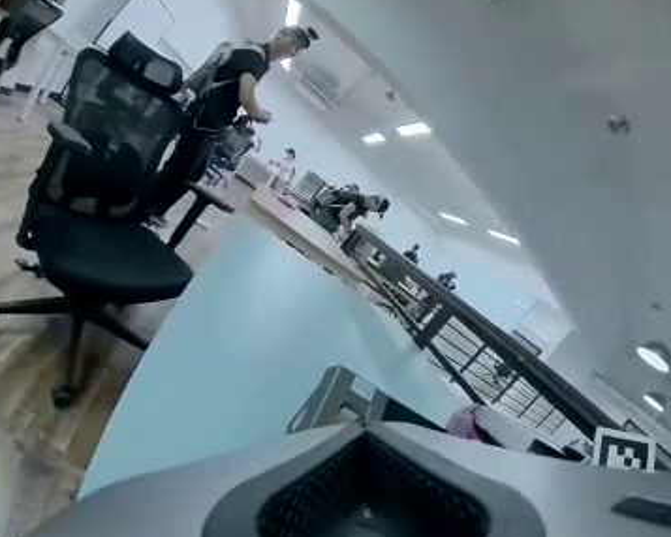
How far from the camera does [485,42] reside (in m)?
2.00

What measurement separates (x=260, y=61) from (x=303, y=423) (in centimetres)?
206.7

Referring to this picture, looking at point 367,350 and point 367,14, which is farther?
point 367,14

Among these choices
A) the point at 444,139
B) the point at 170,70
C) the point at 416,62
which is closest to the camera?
the point at 170,70

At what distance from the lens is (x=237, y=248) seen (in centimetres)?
65.7

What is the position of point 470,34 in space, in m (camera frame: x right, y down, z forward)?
(1.162, -2.149, 1.971)

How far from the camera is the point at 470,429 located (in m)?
0.26

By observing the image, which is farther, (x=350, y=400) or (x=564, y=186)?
(x=564, y=186)

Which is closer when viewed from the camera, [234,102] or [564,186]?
[234,102]

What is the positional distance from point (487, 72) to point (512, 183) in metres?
1.19

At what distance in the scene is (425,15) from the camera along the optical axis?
1896 mm

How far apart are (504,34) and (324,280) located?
295.0 cm

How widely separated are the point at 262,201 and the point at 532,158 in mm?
2815

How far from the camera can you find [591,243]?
2.89 m

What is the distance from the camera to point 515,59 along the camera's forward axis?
80.87 inches

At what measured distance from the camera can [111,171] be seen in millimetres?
959

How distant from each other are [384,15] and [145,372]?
2.79 metres

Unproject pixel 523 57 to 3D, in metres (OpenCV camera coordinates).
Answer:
(1.767, -2.105, 2.038)

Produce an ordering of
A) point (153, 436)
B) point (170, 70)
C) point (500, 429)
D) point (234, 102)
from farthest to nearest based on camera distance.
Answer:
point (234, 102) → point (170, 70) → point (500, 429) → point (153, 436)

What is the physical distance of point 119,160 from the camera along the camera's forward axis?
0.97m

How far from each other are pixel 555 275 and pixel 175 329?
4.53 metres

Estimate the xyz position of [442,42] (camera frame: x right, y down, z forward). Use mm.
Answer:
(886, -2010, 2001)

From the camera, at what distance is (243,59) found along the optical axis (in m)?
1.55
